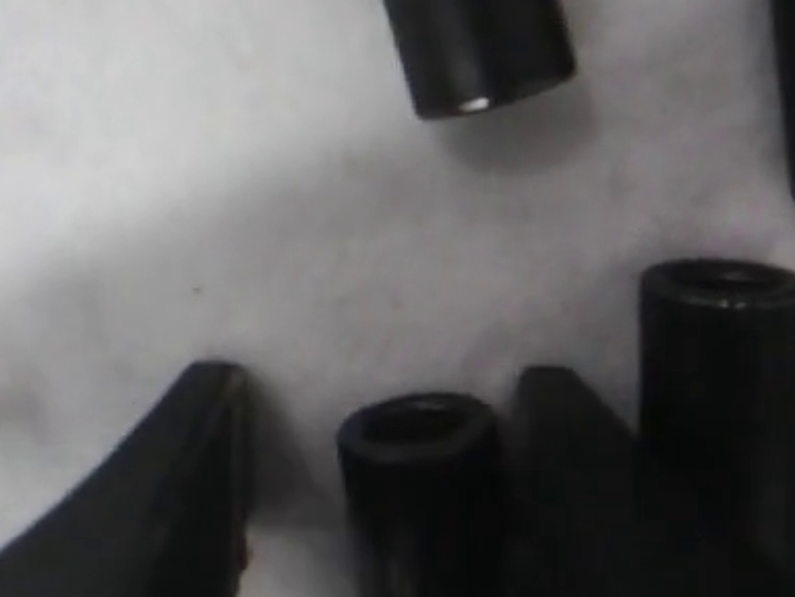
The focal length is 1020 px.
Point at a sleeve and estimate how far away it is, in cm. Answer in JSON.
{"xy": [419, 539], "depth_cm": 10.0}
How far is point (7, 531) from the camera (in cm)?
11.5
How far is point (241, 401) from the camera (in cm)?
11.0
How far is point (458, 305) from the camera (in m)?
0.112
